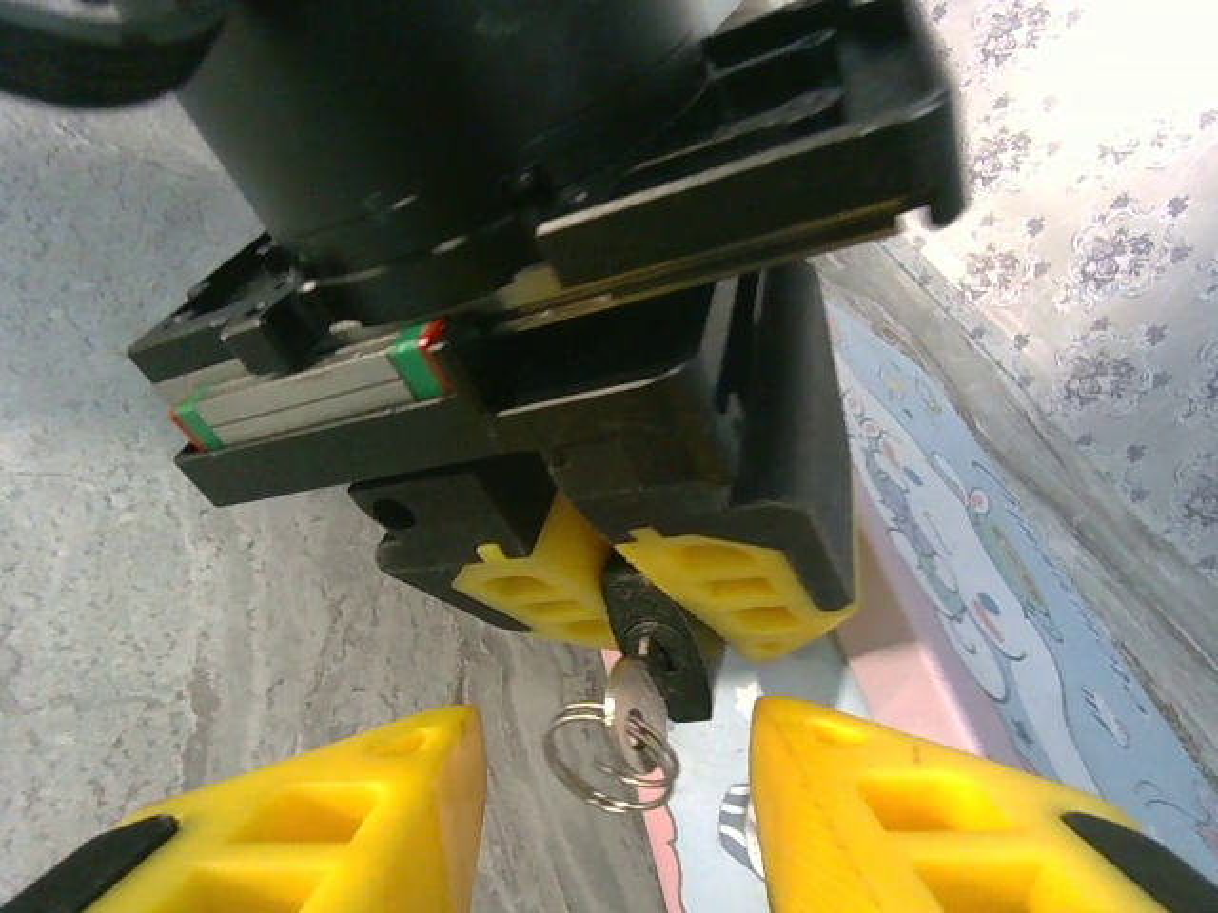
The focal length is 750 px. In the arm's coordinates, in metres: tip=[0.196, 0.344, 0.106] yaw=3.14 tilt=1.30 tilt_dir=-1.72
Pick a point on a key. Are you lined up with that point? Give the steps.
Key: pixel (642, 706)
Going straight down, the gripper lands: below the picture
Offset right in the picture ≈ 0.007 m
Offset up in the picture ≈ 0.009 m
Picture right, in the arm's axes = (cos(yaw), sin(yaw)) = (cos(3.14), sin(3.14)) = (-1.000, 0.002)
Picture up, in the arm's axes = (-sin(yaw), cos(yaw)) = (-0.002, -1.000)
Move = offset right × picture right + offset up × picture up = 0.007 × (-1.000, 0.002) + 0.009 × (-0.002, -1.000) = (-0.007, -0.009) m
New position = tip + move = (0.196, 0.344) + (-0.007, -0.009) = (0.189, 0.335) m
Length of the move = √((-0.007)² + (-0.009)²) = 0.011 m
Lined up (within 0.02 m)? 0.011 < 0.02, so yes
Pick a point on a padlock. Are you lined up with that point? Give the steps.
Padlock: pixel (661, 638)
Going straight down, the gripper lands: below the picture
Offset right in the picture ≈ 0.010 m
Offset up in the picture ≈ 0.020 m
Picture right, in the arm's axes = (cos(yaw), sin(yaw)) = (cos(3.14), sin(3.14)) = (-1.000, 0.002)
Picture up, in the arm's axes = (-sin(yaw), cos(yaw)) = (-0.002, -1.000)
Move = offset right × picture right + offset up × picture up = 0.010 × (-1.000, 0.002) + 0.020 × (-0.002, -1.000) = (-0.010, -0.020) m
New position = tip + move = (0.196, 0.344) + (-0.010, -0.020) = (0.186, 0.324) m
Length of the move = √((-0.010)² + (-0.020)²) = 0.022 m
Lined up (within 0.02 m)? 0.022 ≥ 0.02, so no
